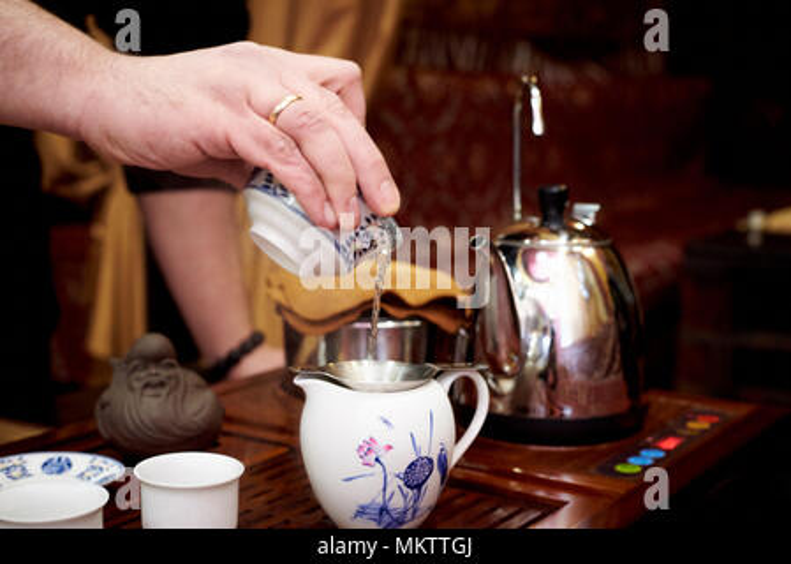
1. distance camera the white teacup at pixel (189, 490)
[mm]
847 mm, roughly.
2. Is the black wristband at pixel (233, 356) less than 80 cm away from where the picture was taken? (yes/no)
no
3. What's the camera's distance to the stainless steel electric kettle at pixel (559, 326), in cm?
It's about 105.5 cm away.
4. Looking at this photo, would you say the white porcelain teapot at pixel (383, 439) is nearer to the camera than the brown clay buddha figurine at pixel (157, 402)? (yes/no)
yes
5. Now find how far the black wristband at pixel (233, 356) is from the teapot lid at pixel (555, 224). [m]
About 0.375 m, straight-line.
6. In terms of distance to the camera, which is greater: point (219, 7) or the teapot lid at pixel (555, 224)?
Probably point (219, 7).
